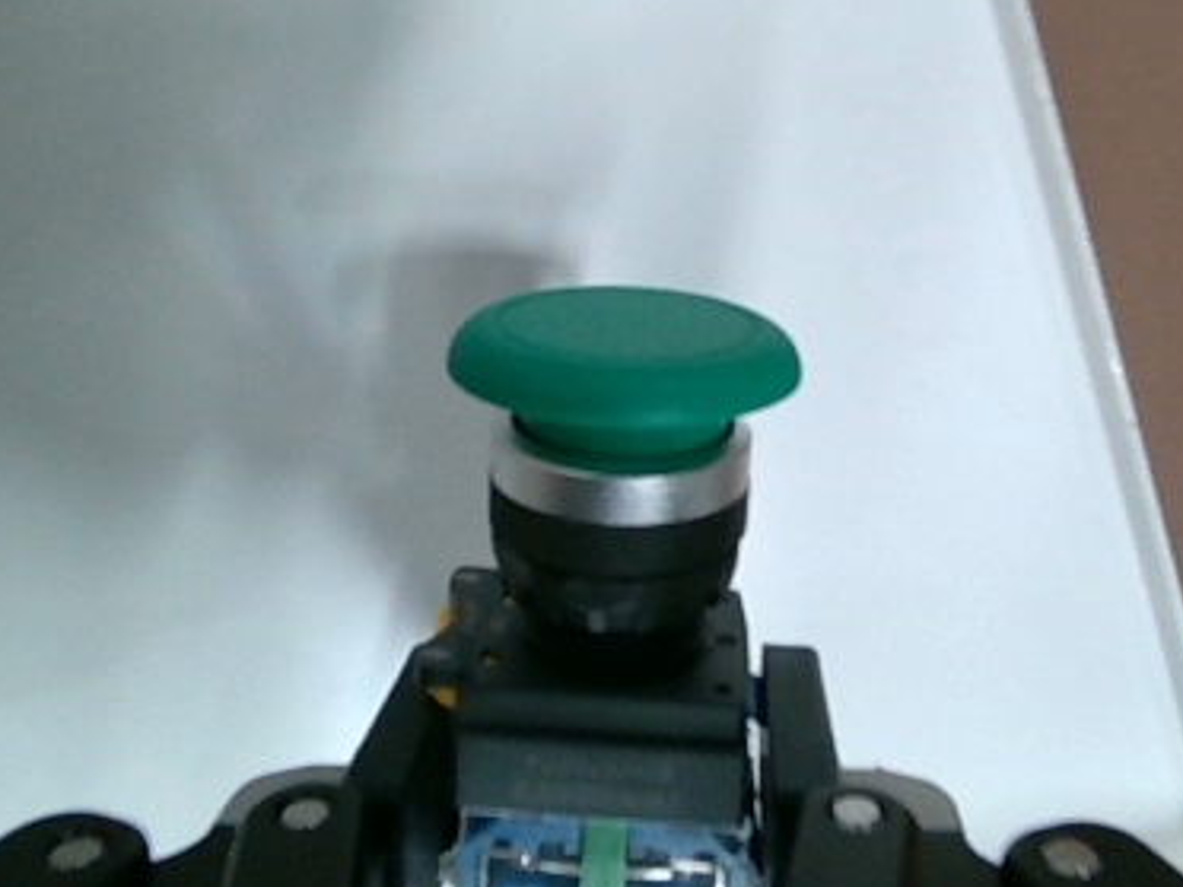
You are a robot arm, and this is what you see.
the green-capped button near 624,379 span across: 0.037 meters
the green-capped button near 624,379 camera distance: 0.129 meters
